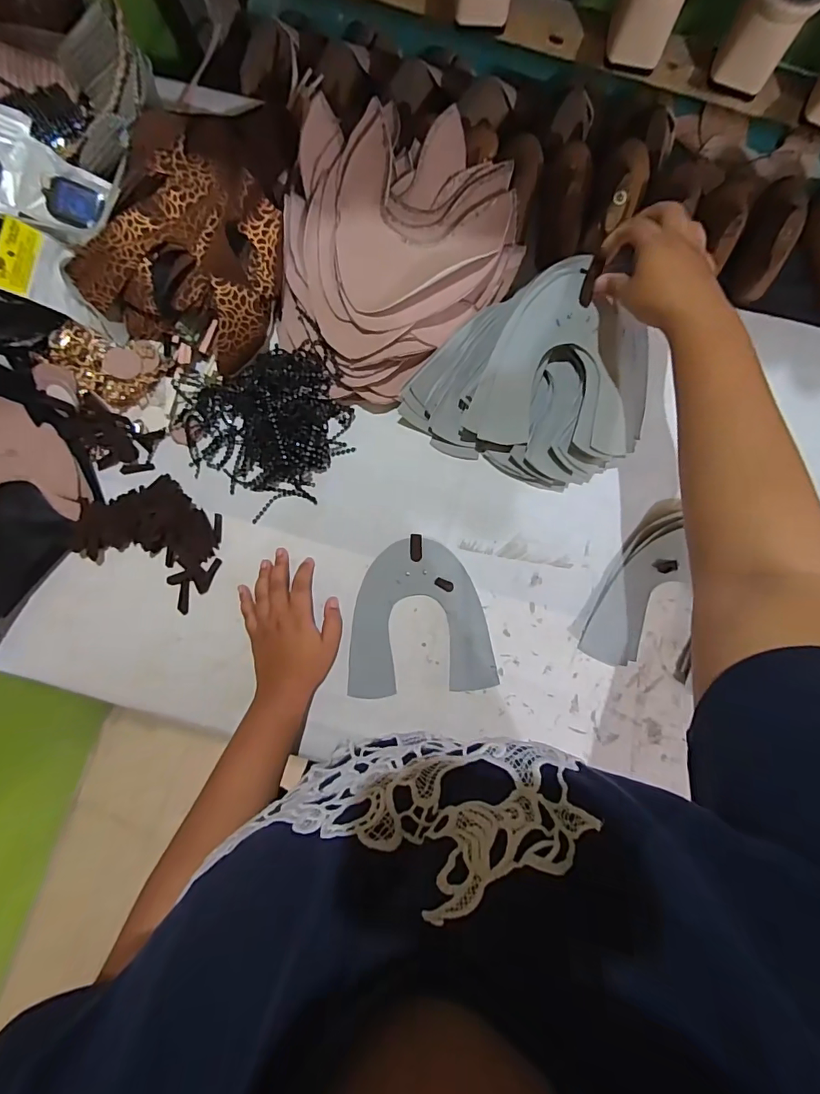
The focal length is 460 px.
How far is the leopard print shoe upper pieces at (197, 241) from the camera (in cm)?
45.7
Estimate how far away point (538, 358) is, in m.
0.438
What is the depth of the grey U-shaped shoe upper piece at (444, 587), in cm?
49.2
